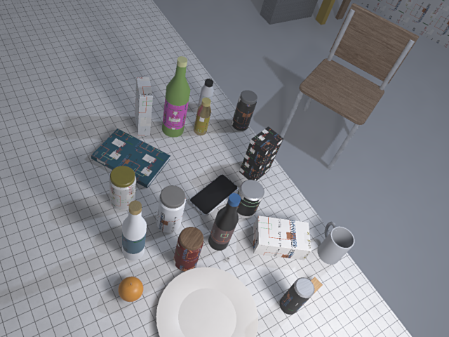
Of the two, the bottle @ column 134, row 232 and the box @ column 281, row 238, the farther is the box.
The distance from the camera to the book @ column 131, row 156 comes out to 4.3 ft.
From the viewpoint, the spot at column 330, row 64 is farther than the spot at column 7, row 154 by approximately 4.6 ft.
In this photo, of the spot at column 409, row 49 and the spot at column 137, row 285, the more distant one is the spot at column 409, row 49.
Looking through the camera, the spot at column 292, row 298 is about 3.4 ft away.
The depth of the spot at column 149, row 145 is 4.4 ft.
